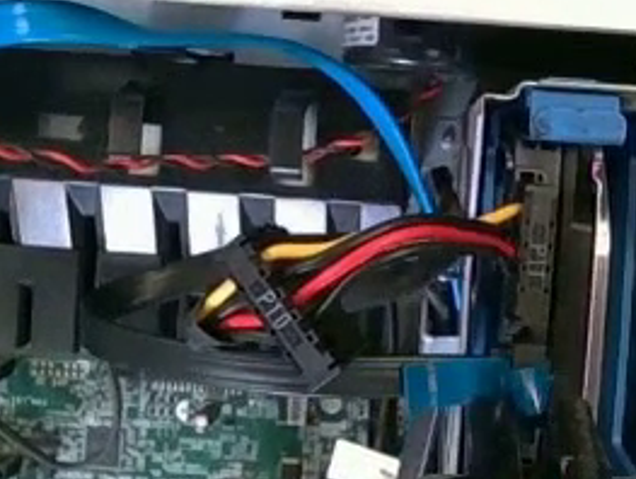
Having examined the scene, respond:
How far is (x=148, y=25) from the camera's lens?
17.7 cm

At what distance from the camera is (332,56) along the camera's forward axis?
0.199m

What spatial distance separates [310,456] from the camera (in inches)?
12.60

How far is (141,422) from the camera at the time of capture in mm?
325

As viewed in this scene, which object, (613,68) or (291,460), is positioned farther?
(291,460)

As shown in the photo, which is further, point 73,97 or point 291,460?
point 291,460

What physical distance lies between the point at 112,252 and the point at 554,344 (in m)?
0.116

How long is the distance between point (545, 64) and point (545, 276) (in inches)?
1.54

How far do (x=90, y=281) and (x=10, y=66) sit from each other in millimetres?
55

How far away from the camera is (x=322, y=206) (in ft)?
0.746

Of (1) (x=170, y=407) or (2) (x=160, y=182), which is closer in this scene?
(2) (x=160, y=182)

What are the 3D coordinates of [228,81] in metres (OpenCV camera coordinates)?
(-0.020, -0.037, 0.225)

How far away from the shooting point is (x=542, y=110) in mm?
163

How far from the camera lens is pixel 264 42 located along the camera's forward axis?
189mm

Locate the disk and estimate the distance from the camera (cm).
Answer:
(584, 264), 17.2 cm

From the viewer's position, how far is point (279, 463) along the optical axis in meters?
0.321

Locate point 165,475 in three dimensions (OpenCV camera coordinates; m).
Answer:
(-0.048, 0.076, 0.326)

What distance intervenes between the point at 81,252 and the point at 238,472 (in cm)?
11.4

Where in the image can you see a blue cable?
[170,37]
